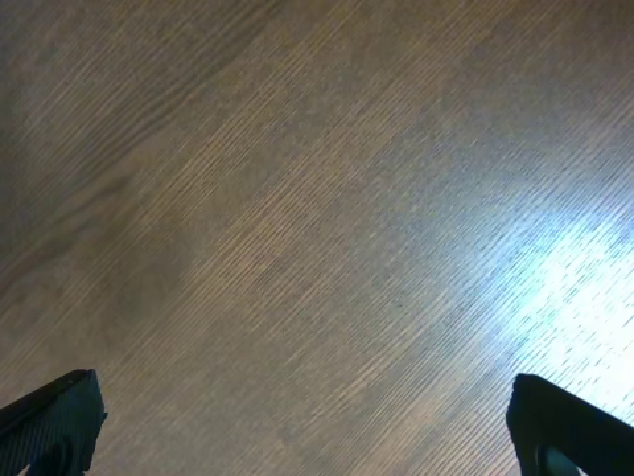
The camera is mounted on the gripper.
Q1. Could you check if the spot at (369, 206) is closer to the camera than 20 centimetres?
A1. no

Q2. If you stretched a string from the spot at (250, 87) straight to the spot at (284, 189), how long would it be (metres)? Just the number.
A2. 0.06

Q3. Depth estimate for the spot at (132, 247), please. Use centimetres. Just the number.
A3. 26

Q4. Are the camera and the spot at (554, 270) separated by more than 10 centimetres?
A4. yes

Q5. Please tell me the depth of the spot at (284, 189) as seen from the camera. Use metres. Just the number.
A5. 0.26

